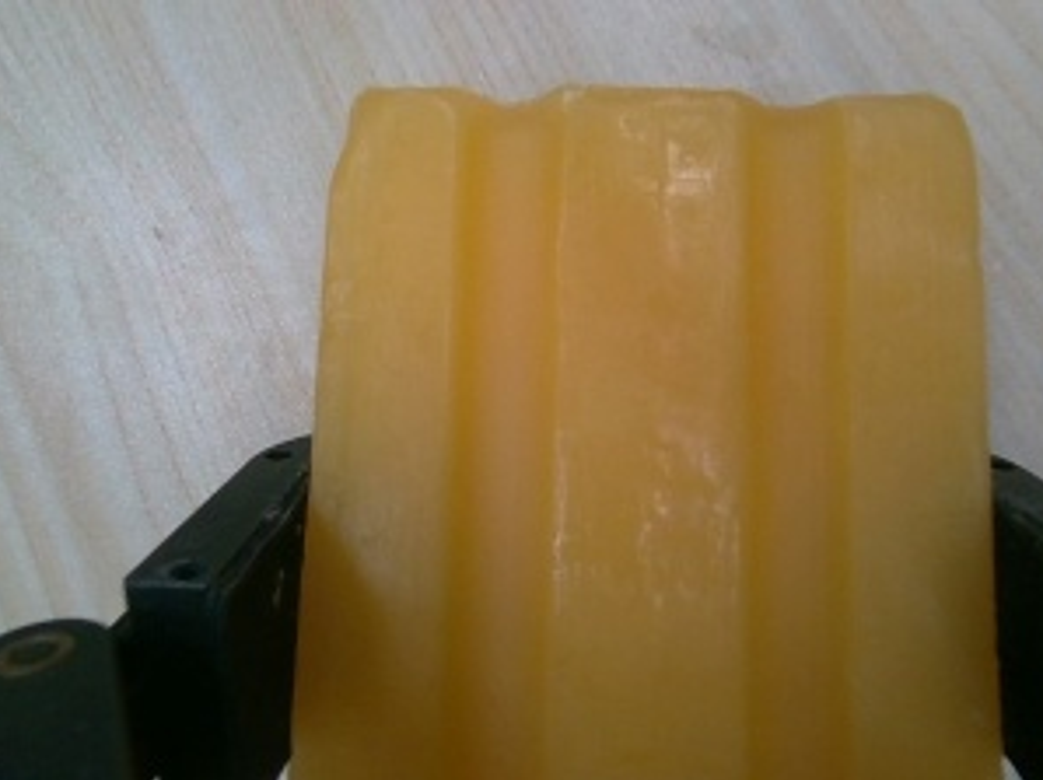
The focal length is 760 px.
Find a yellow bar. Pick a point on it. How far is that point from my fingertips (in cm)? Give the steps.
Where the fingertips would meet: pixel (608, 463), depth ≈ 11.2 cm
Yellow bar: pixel (649, 582), depth ≈ 7.4 cm
Ahead = object depth − fingertip depth = 7.4 − 11.2 = -3.8 cm
Right of the fingertips ≈ 0.1 cm
Down from the fingertips ≈ 0.9 cm
Total distance = √(ahead² + right² + down²) = √((-3.8)² + 0.1² + 0.9²) = 3.9 cm
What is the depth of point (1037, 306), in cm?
10.9
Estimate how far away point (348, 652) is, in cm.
7.6
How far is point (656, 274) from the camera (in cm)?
7.9
